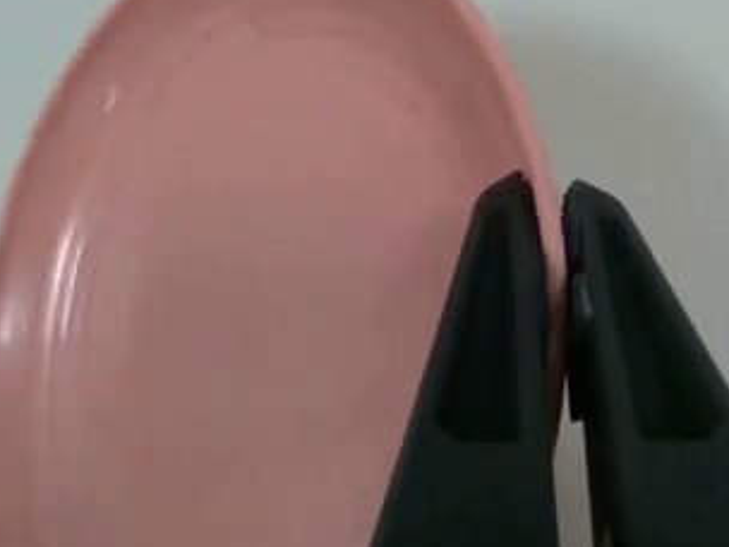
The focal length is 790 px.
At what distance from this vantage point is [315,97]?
163 mm

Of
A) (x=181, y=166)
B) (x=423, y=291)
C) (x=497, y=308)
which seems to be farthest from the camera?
(x=181, y=166)

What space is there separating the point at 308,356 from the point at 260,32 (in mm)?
69

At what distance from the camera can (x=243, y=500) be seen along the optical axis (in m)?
0.170

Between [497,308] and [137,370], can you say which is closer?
[497,308]

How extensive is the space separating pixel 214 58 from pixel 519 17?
87 millimetres

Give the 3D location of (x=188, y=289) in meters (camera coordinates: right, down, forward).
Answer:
(-0.038, 0.003, 0.184)

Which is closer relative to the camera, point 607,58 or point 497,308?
point 497,308

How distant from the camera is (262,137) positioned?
0.565 feet

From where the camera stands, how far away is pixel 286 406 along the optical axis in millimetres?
165

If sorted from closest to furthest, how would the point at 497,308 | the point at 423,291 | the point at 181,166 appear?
the point at 497,308
the point at 423,291
the point at 181,166

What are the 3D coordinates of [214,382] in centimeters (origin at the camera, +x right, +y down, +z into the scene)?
(-3.1, 2.3, 17.8)

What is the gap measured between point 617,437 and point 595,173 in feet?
0.403

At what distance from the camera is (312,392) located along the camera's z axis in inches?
6.35

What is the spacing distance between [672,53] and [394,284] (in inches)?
4.09

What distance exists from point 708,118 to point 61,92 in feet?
0.505

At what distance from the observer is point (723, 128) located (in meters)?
0.180

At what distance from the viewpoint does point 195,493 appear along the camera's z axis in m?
0.177

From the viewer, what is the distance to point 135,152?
0.631 ft

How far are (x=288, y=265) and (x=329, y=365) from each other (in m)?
0.023

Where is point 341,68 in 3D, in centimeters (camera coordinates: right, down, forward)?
(-0.4, -4.1, 15.8)

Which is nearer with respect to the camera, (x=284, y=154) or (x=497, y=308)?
(x=497, y=308)

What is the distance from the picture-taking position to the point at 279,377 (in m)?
0.167
